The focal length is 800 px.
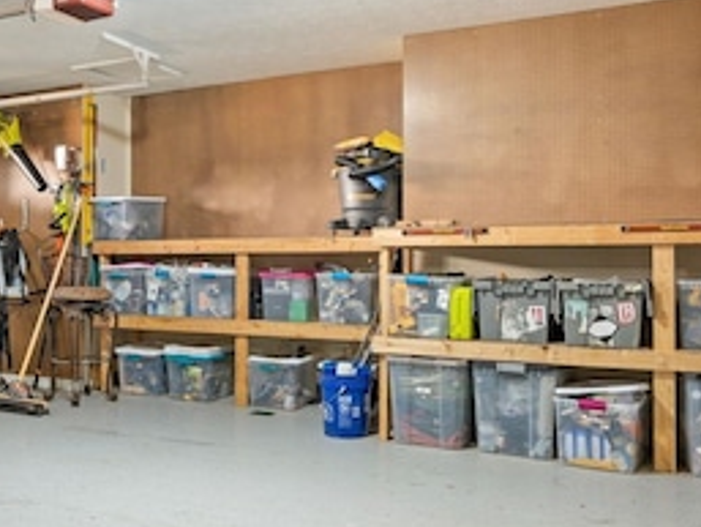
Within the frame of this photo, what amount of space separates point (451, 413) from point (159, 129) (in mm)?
3446

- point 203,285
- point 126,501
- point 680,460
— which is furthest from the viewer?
point 203,285

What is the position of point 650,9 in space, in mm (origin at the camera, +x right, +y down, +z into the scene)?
(1571, -1384, 4733)

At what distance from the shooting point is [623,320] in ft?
14.4

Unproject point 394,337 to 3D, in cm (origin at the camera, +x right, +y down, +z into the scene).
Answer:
(22, 42, 475)

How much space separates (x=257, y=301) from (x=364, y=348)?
916 mm

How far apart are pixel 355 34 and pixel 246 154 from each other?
1507 millimetres

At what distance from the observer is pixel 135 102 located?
6539mm

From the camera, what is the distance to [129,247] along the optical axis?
6068mm

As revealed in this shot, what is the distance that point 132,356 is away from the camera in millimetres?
5958

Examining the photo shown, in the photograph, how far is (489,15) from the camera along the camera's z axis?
481 cm

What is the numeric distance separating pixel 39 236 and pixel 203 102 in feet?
6.13

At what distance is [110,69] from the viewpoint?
5826 millimetres

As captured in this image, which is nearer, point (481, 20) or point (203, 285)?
point (481, 20)

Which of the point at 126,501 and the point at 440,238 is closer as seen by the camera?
the point at 126,501

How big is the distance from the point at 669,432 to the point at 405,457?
4.21ft

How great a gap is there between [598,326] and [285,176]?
2.60m

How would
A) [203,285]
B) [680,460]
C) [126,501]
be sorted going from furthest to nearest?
1. [203,285]
2. [680,460]
3. [126,501]

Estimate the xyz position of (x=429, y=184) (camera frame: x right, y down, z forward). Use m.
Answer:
(0.45, -0.50, 5.17)

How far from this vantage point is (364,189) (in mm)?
5219

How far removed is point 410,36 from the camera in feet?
16.9

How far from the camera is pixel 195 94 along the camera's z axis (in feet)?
20.9

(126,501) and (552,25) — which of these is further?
(552,25)
